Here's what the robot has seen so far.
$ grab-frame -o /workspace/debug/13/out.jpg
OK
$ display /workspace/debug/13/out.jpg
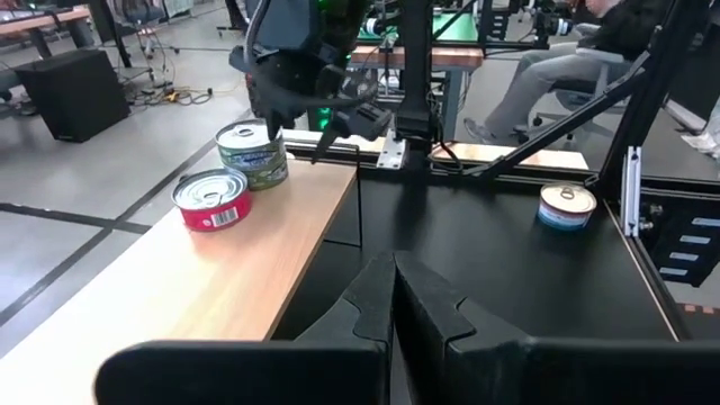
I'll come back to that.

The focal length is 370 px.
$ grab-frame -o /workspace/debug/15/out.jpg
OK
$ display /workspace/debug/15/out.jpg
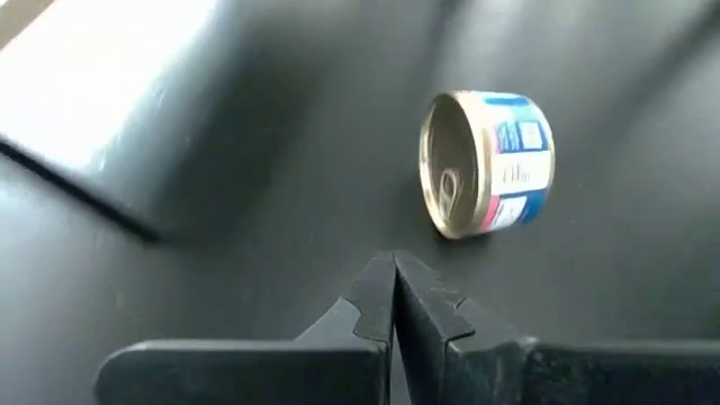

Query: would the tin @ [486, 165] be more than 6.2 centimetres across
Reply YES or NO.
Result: YES
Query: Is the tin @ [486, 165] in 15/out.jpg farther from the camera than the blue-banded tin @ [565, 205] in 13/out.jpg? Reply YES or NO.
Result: NO
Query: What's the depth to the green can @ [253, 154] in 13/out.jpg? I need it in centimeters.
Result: about 44.8 centimetres
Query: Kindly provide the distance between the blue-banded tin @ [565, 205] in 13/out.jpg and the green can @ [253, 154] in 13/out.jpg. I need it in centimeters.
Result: about 50.3 centimetres
